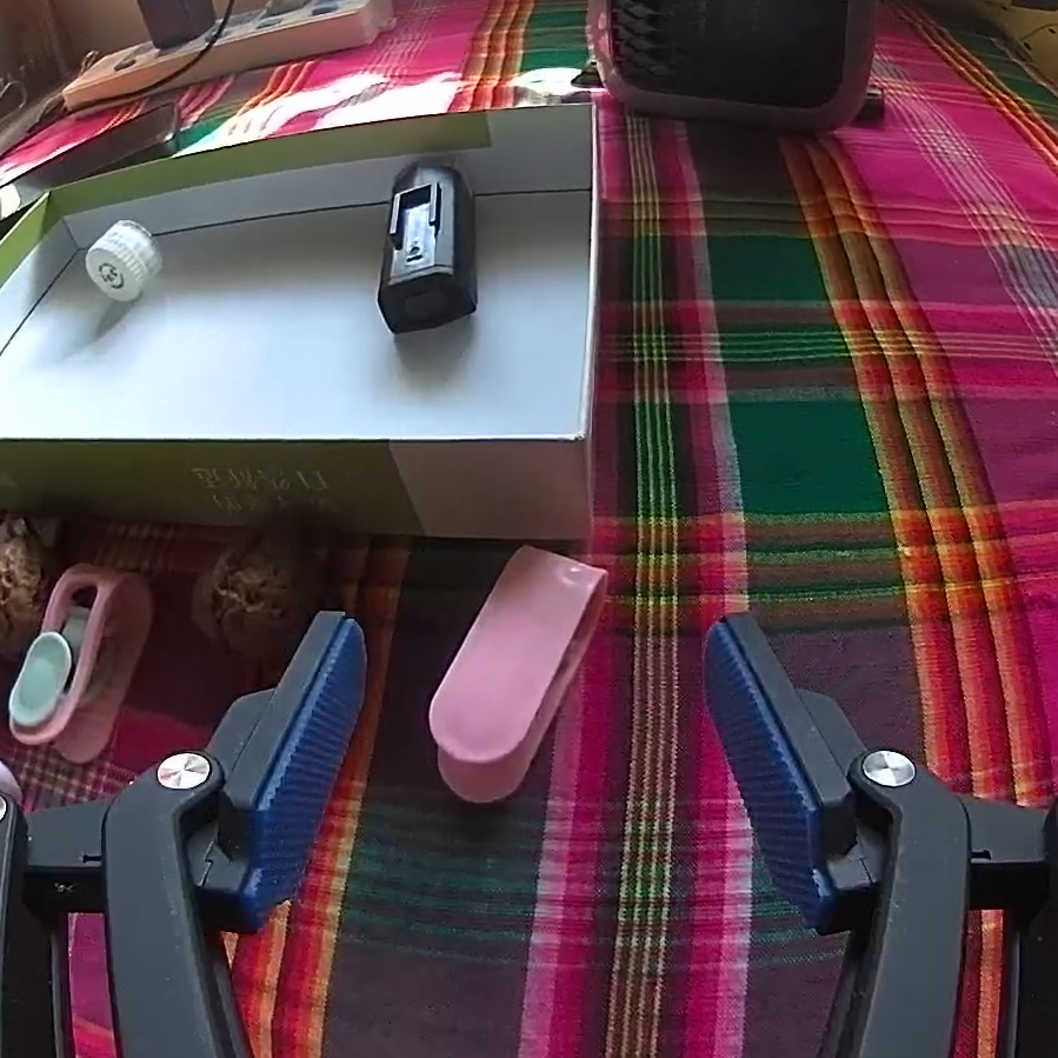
Input: Which way would a fan aimed from the white cap near x=121, y=261 at the pink clip push the air, left or right as seen by the camera?
Output: right
Input: Suppose the pink clip and the white cap near x=121, y=261 swapped positions. From the camera's view, which side of the pink clip would the white cap near x=121, y=261 sit on, left or right?
Output: right
Input: If the pink clip and the black block near x=427, y=250 swapped places, would the pink clip look bigger to the camera afterward?
Output: no
Input: Would a student be correct in claiming the camera is closer to the pink clip than to the white cap near x=121, y=261?
Output: yes
